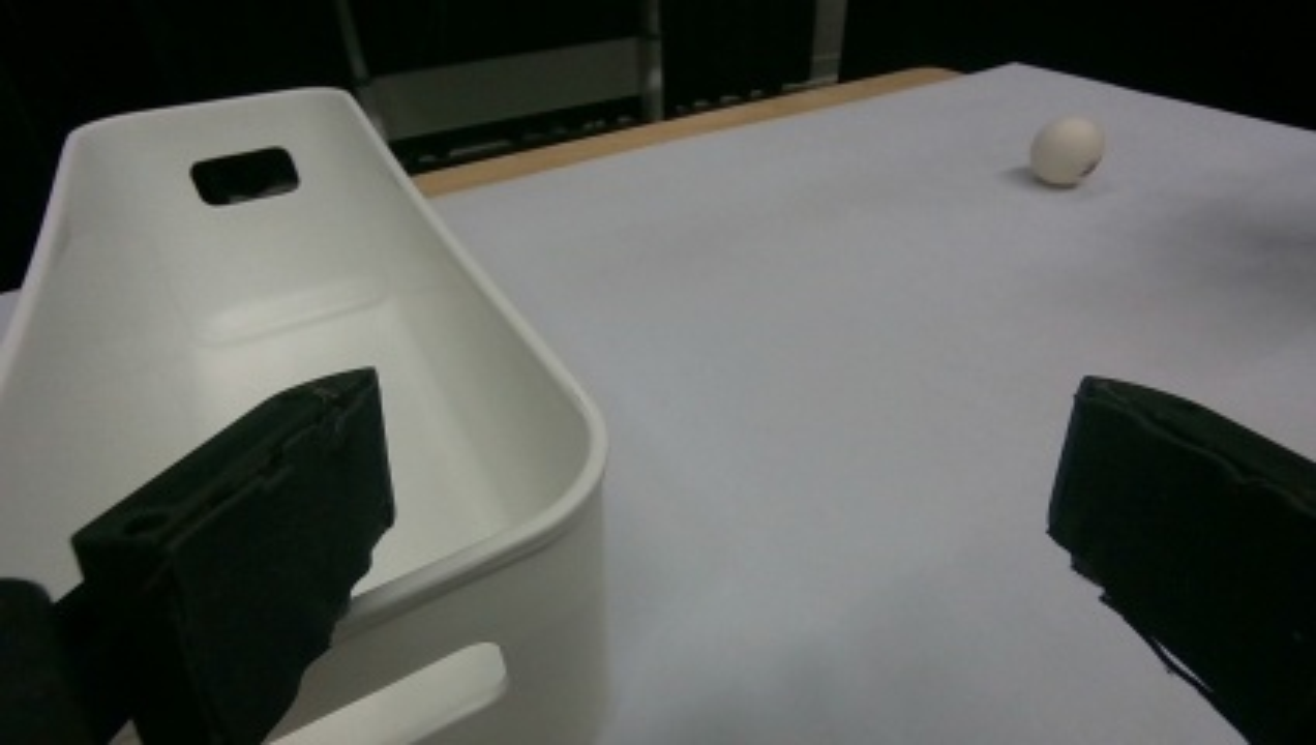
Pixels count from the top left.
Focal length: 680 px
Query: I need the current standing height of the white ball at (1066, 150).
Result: ~3.6 cm
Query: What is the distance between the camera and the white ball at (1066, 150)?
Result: ~40.2 cm
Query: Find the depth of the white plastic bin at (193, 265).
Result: ~29.0 cm
